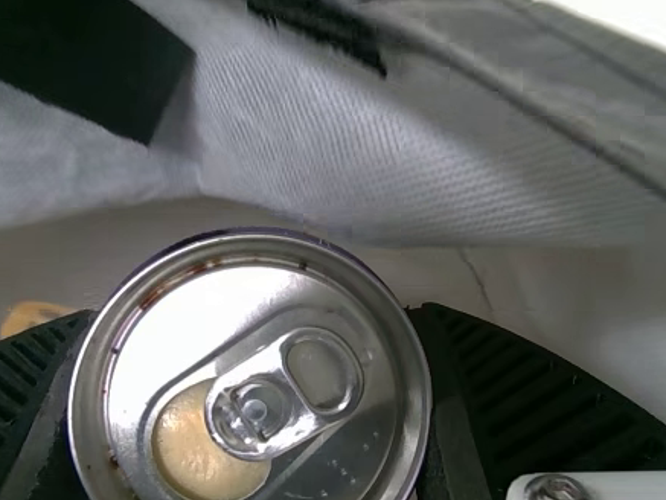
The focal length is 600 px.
Depth reading at point column 108, row 485?
A. 29.1 cm B. 19.5 cm C. 8.7 cm D. 13.0 cm
Answer:
C. 8.7 cm
Can you tell how far point column 64, row 337 is from the camera?
A. 10.3 cm B. 4.5 cm C. 15.6 cm D. 6.8 cm
Answer:
A. 10.3 cm
How much more distant from the viewpoint is point column 294, row 147 than point column 201, row 285?
A. 3.5 cm B. 7.0 cm
Answer:
A. 3.5 cm
Depth estimate for point column 160, row 458, please.
A. 5.5 cm B. 8.8 cm
Answer:
B. 8.8 cm
